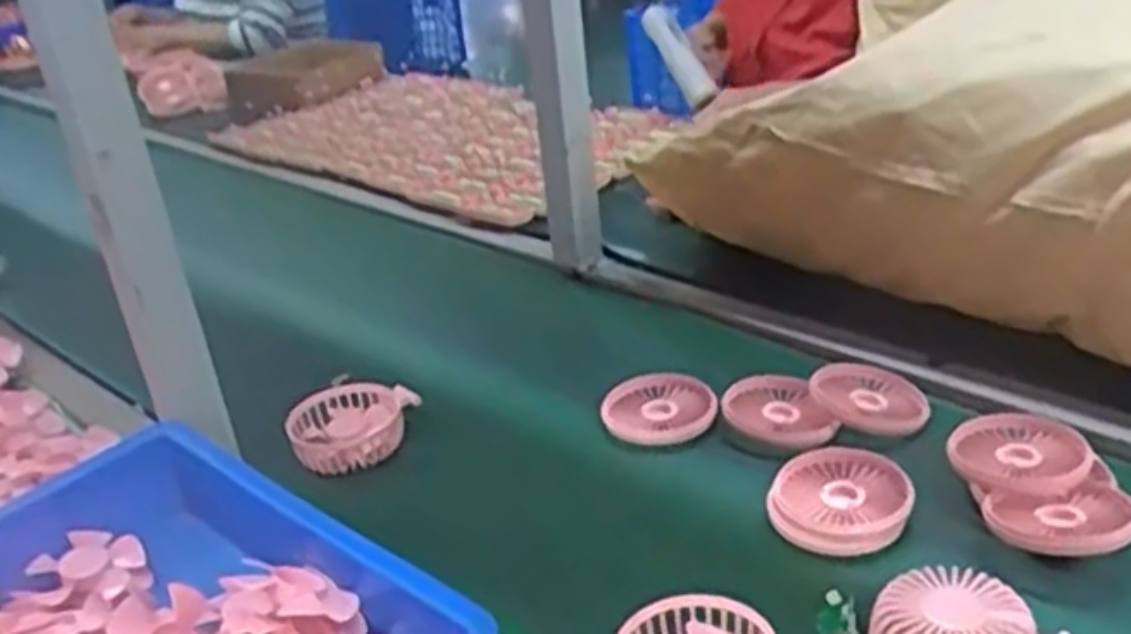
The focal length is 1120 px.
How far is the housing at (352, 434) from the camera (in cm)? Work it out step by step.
Edges: (287, 439), (422, 399)
Real span ~ 11.4 cm
Apparent span = sqrt((422 - 287)**2 + (439 - 399)**2) = 141 px
Distance = focal length * real span / apparent span = 1120 * 11.4 / 141 = 90.6 cm
